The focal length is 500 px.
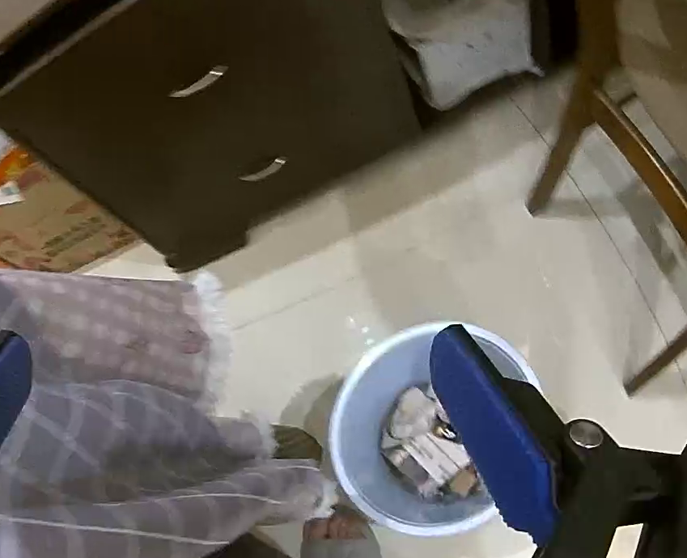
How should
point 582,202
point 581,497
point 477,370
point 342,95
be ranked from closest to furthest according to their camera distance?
point 581,497
point 477,370
point 342,95
point 582,202

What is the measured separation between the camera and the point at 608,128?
0.556 metres

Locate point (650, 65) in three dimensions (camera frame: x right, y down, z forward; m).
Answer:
(0.354, -0.207, 0.440)

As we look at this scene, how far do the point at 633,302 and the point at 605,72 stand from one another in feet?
1.320

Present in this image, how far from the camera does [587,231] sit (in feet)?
2.672

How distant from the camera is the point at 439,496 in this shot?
26.17 inches

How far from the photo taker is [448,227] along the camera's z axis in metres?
0.901

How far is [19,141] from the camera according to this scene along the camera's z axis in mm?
601

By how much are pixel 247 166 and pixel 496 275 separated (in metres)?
0.474

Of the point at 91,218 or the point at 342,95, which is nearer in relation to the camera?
the point at 342,95

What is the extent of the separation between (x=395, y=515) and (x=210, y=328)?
1.028 feet

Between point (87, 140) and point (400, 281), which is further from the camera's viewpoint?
point (400, 281)

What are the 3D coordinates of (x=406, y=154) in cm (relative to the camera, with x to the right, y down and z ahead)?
(13.1, -24.3, 97.8)

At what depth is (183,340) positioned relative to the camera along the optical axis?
50.3 centimetres

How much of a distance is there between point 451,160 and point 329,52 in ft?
1.204

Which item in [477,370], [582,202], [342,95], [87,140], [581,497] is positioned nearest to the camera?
[581,497]

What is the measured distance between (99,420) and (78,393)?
0.082ft

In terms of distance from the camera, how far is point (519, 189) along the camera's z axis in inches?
34.73

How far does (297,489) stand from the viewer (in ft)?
1.360

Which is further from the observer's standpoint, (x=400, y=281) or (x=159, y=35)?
(x=400, y=281)

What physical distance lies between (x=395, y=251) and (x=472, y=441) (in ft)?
2.695

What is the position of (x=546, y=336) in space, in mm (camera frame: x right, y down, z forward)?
(339, 103, 780)

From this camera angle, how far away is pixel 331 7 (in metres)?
0.605
